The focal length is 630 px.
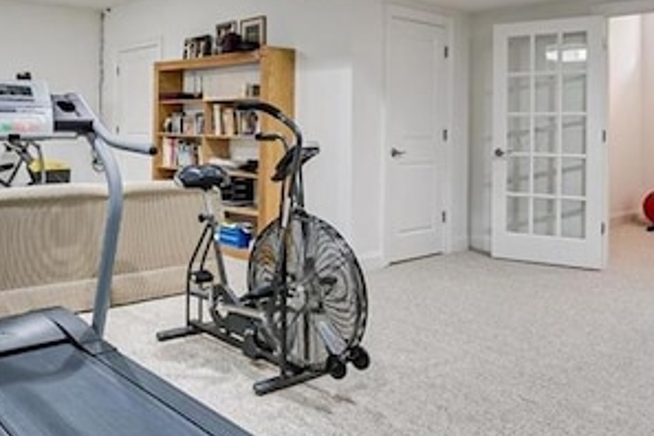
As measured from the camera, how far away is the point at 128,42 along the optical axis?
6.90 metres

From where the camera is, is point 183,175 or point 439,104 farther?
point 439,104

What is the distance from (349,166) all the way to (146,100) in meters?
2.86

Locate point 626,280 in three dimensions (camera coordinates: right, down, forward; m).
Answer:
(2.09, 0.40, 5.26)

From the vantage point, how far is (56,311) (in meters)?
2.82

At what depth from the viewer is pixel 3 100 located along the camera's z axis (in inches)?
87.8

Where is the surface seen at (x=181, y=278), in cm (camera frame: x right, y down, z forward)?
(-95, 38, 408)

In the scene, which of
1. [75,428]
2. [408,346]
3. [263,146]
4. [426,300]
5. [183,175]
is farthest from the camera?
[263,146]

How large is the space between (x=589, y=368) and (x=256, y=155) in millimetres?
3134

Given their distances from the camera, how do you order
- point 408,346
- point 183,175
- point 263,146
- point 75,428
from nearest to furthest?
1. point 75,428
2. point 183,175
3. point 408,346
4. point 263,146

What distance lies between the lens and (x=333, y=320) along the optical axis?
9.25 feet

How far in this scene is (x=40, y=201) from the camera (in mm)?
3228

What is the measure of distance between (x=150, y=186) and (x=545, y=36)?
3665 millimetres

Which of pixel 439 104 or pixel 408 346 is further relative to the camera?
pixel 439 104

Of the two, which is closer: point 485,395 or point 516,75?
point 485,395

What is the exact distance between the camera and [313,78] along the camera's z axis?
5173mm

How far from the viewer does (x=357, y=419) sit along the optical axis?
2.62 m

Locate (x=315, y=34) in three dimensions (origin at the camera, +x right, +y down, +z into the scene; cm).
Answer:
(-10, -151, 512)

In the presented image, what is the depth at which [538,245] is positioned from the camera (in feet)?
18.9

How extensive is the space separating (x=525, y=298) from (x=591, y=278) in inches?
36.7

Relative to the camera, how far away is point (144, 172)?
682 centimetres

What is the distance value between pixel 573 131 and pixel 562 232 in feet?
2.73

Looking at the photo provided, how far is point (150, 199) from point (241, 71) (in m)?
2.21
